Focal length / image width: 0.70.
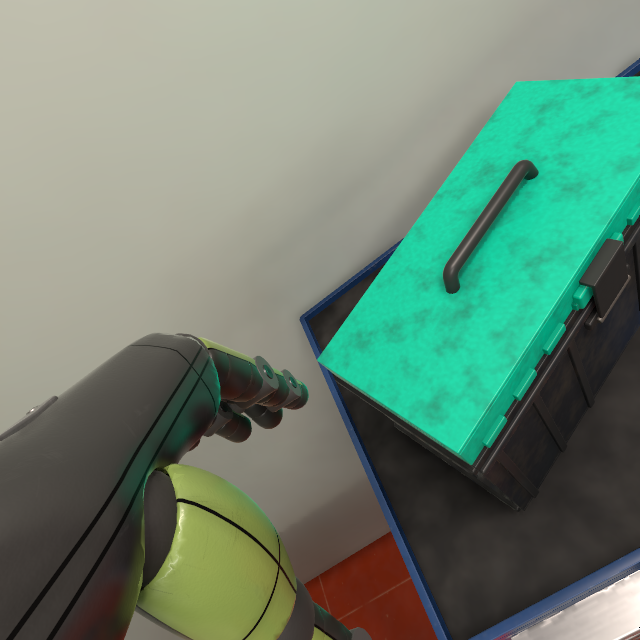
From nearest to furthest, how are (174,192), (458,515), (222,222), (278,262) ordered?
1. (458,515)
2. (174,192)
3. (222,222)
4. (278,262)

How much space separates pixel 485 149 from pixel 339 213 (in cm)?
22.6

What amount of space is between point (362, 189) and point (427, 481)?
366mm

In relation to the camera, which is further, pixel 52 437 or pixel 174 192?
pixel 174 192

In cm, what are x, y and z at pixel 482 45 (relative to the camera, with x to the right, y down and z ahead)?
(18.7, -31.5, 52.5)

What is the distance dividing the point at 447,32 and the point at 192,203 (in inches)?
13.53

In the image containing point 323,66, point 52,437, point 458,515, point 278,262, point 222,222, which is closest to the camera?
point 52,437

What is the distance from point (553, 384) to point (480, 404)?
8.8 cm

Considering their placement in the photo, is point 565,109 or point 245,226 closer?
point 565,109

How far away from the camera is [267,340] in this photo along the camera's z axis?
0.724 m

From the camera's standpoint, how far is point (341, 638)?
0.396 feet

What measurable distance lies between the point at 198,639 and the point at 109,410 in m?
0.051

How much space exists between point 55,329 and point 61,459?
1.950 ft

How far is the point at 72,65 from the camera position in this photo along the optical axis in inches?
16.44

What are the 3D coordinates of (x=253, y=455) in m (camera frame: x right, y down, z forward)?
(-0.135, 0.274, 0.924)

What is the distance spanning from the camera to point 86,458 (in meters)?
0.080

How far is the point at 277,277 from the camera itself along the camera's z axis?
649 millimetres

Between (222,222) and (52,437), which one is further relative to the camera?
(222,222)

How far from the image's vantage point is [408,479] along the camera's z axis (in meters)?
0.496

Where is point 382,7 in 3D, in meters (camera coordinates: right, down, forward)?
(0.064, -0.319, 0.467)

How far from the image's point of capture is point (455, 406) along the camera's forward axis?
0.317m

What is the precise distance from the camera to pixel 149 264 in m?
0.573

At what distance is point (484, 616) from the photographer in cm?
39.9
